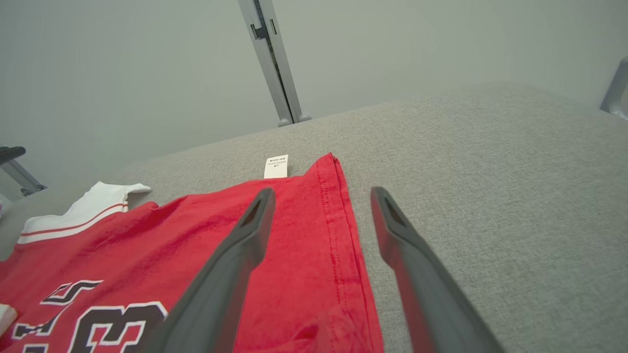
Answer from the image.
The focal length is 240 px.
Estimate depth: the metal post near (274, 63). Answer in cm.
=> Looks like 68.7 centimeters.
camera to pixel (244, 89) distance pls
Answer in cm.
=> Looks like 71.3 centimeters.
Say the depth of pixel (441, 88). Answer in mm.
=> Roughly 723 millimeters.
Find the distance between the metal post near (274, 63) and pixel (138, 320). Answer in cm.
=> Best guess: 66.7 centimeters.
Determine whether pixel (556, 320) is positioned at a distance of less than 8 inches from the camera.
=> yes
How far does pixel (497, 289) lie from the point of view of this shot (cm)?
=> It's 14.5 centimeters away.
